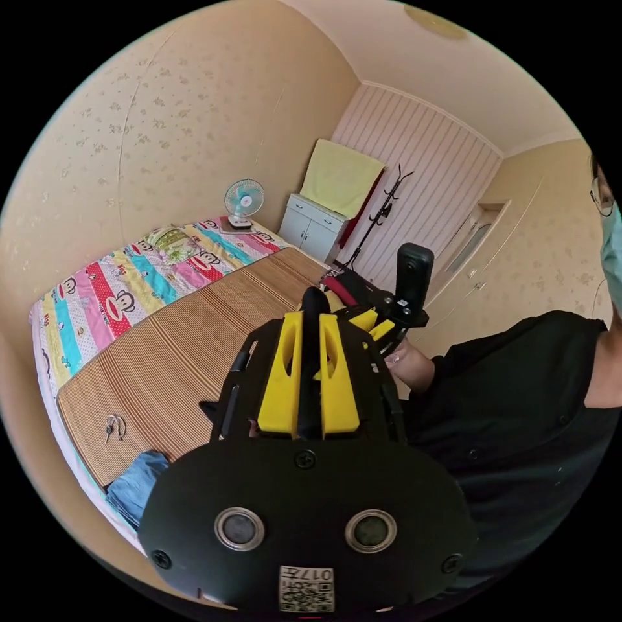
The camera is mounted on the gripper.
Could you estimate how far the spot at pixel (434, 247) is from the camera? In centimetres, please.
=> 260.2
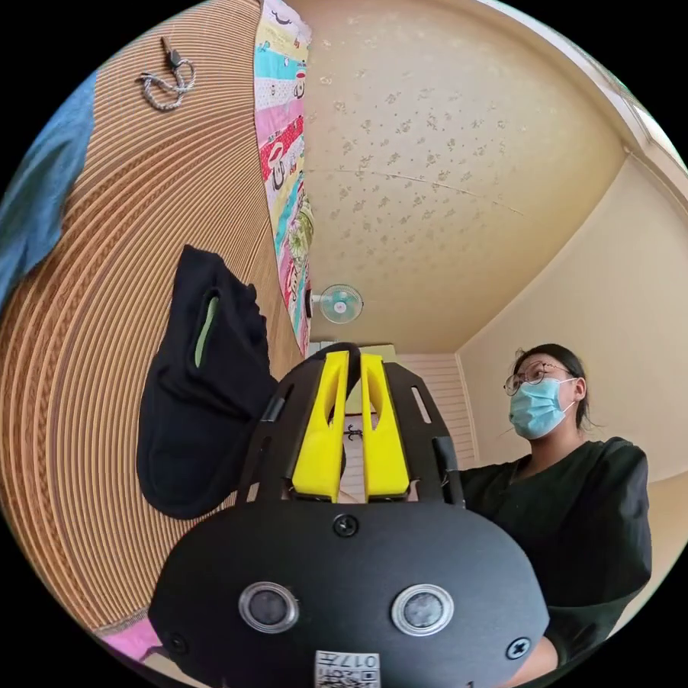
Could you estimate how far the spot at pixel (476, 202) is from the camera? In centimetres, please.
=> 141.7
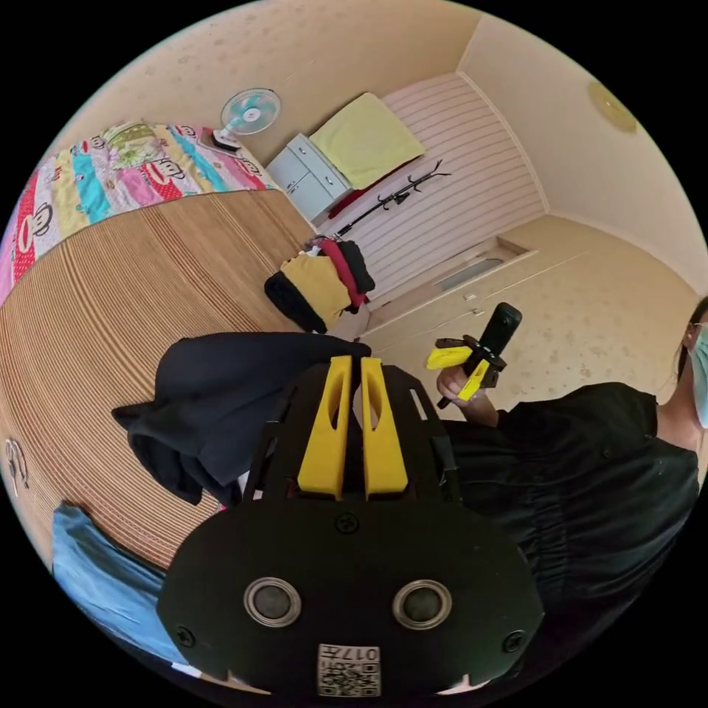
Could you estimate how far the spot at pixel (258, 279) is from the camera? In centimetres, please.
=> 87.7
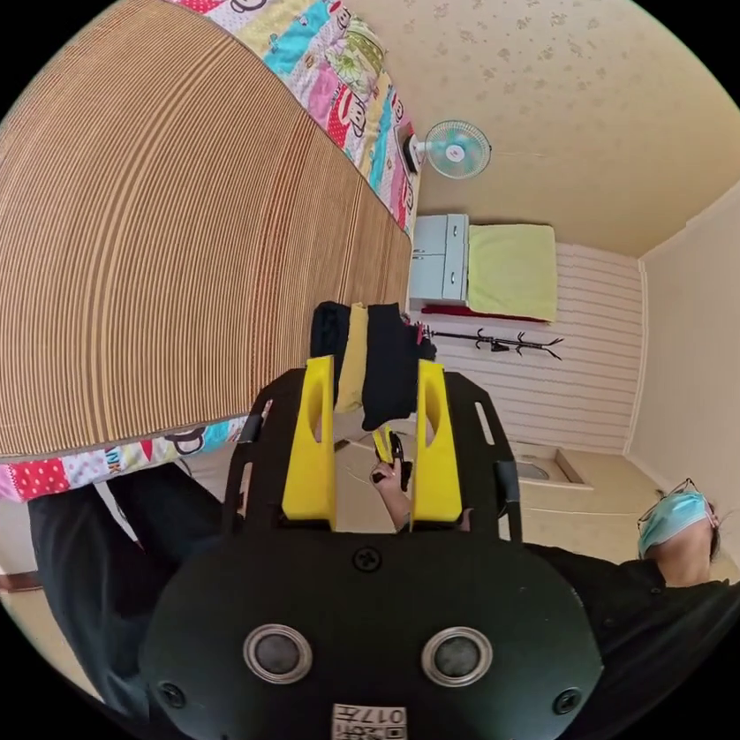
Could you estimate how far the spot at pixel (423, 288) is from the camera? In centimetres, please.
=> 261.3
